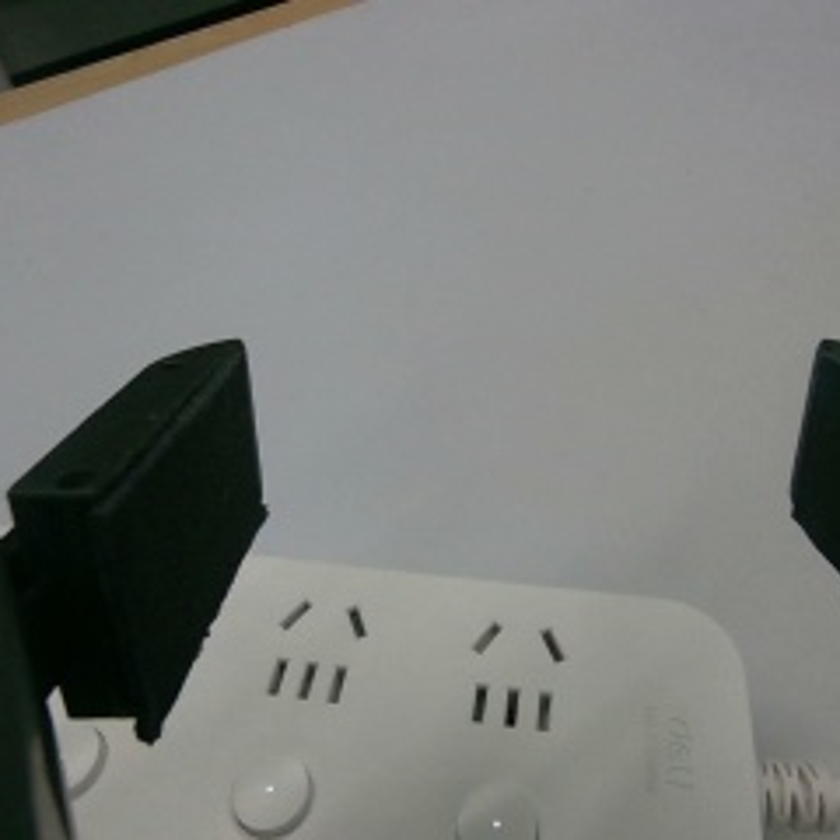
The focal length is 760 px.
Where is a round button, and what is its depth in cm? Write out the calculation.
Position in the image: (271, 789)
Opposite edges: (232, 798), (309, 798)
Size in the image = 309 − 232 = 77 px
True size ≈ 1.5 cm
Depth = focal length × true size ÷ size in the image = 760 × 1.5 ÷ 77 = 14.8 cm
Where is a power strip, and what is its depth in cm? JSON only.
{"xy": [411, 708], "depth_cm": 15.2}
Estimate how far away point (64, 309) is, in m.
0.302
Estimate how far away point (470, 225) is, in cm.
32.8
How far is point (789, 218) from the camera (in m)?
0.316
